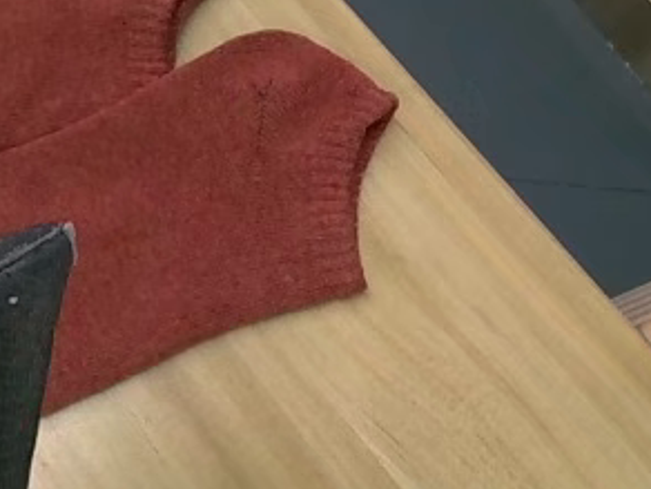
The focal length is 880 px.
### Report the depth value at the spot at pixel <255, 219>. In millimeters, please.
274 mm.

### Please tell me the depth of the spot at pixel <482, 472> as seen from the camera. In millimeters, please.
273 mm.

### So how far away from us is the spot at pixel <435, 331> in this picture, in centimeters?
28.2 cm.

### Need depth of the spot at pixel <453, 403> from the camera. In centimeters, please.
27.7 cm.

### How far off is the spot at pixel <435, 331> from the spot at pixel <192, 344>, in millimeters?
77 mm.

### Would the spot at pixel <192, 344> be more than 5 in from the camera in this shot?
Yes.

